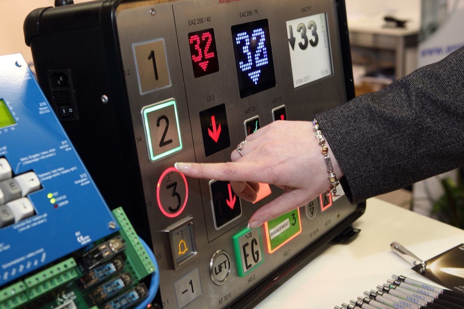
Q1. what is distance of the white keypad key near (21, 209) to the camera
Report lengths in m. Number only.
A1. 0.50

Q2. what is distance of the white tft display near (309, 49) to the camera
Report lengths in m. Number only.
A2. 0.74

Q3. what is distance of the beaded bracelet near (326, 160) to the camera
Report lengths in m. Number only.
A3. 0.61

